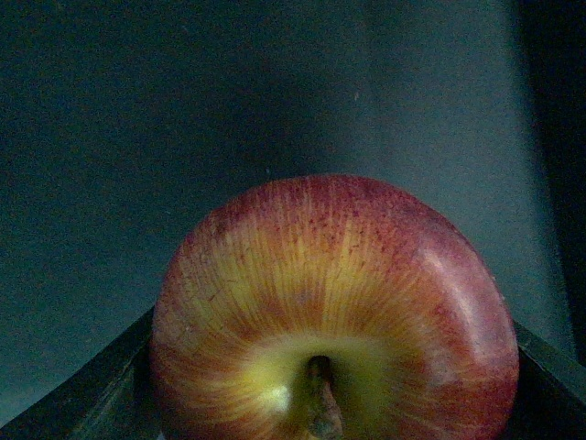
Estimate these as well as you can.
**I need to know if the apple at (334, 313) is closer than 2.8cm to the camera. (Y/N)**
N

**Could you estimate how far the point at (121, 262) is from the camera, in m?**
0.257m

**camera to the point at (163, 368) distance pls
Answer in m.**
0.069m

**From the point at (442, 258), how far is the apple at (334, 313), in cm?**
2.1cm

